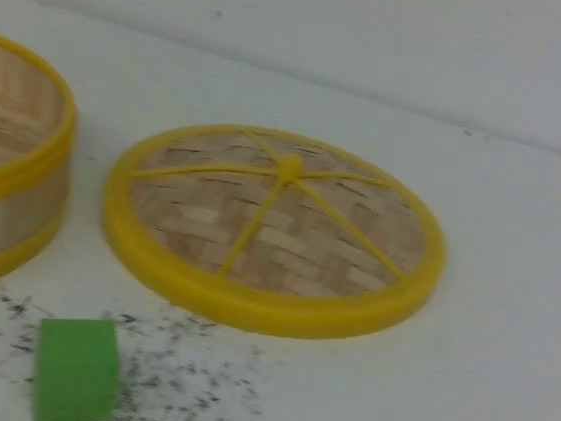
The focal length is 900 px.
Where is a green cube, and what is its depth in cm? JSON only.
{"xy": [76, 364], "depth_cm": 39.5}
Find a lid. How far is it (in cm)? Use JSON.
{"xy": [262, 227], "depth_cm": 52.7}
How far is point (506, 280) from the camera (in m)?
0.591
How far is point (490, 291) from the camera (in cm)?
57.5
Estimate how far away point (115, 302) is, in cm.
48.9
